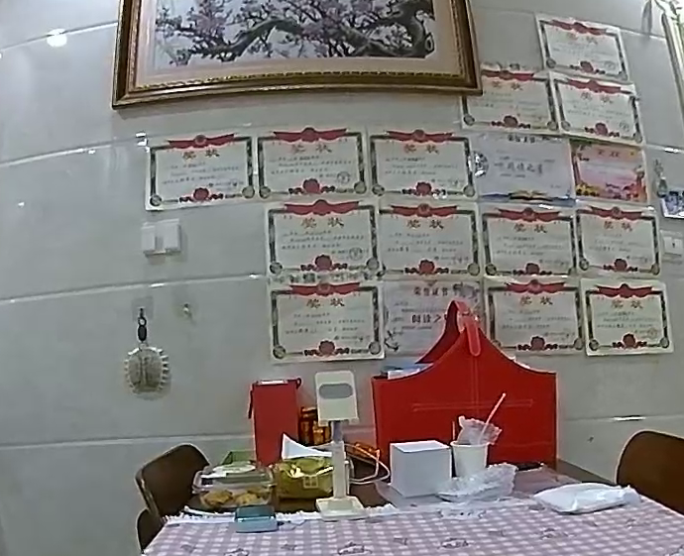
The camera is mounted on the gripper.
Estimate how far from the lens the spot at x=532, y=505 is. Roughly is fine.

approximately 0.9 metres

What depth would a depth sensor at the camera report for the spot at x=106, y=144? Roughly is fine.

approximately 1.5 metres

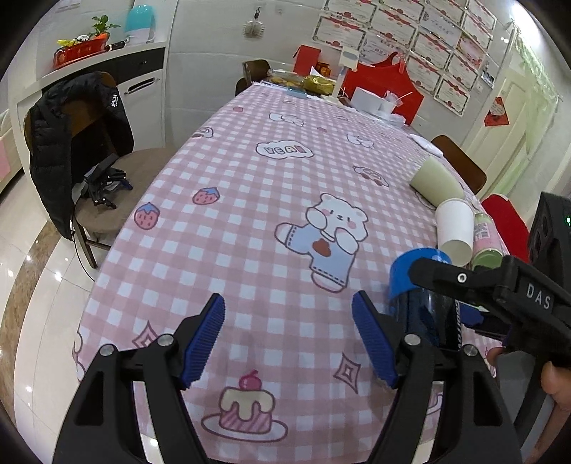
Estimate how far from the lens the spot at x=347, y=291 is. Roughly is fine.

approximately 0.2 metres

